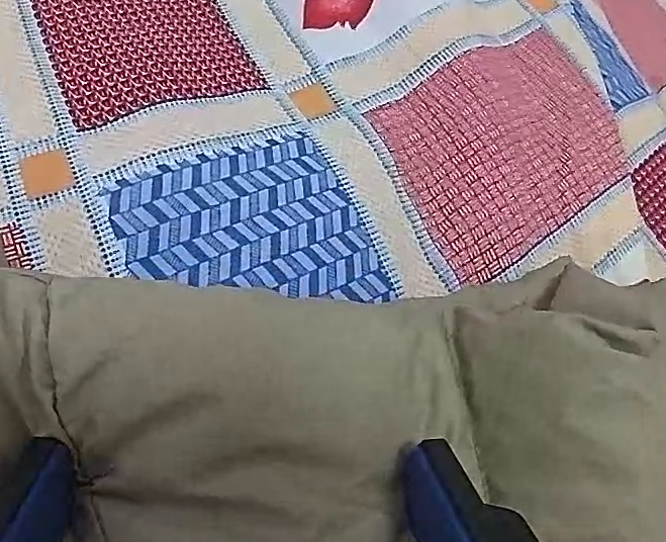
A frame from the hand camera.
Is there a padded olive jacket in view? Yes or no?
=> yes
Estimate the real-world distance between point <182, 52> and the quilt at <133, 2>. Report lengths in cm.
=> 4
